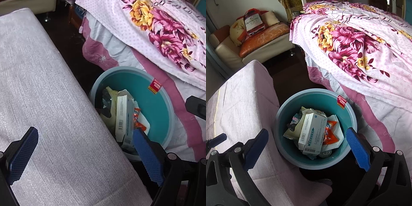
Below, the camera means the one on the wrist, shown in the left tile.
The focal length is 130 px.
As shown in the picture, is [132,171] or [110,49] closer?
[132,171]

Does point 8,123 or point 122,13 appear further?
point 122,13

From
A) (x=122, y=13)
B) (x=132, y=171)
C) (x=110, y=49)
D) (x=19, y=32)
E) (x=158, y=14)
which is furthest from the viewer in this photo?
(x=110, y=49)

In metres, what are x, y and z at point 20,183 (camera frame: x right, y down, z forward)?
(-0.102, 0.109, 0.123)

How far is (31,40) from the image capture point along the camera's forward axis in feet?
0.722

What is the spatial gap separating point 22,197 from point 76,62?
88.5 centimetres

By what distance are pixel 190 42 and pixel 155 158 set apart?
0.398 meters

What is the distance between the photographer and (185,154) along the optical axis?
404mm

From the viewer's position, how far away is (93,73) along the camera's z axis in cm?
88.8

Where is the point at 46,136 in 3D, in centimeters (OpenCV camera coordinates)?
(-7.6, 4.7, 16.3)

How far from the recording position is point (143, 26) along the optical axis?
0.330 metres

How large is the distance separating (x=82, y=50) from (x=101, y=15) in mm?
536

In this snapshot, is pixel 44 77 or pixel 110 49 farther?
pixel 110 49

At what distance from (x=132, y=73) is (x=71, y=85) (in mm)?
206

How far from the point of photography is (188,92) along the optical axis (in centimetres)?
32.8

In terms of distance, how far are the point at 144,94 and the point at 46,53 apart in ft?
1.000

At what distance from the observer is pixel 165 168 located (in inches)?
2.80

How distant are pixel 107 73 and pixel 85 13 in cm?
44.8

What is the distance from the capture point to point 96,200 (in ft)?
0.475

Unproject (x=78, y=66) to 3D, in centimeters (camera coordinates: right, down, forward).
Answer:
(-16.9, -25.4, 88.5)

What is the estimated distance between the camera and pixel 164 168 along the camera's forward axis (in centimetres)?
7.1

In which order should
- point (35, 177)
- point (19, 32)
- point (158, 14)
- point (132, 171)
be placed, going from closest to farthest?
point (35, 177) < point (132, 171) < point (19, 32) < point (158, 14)

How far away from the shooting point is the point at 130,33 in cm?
39.3
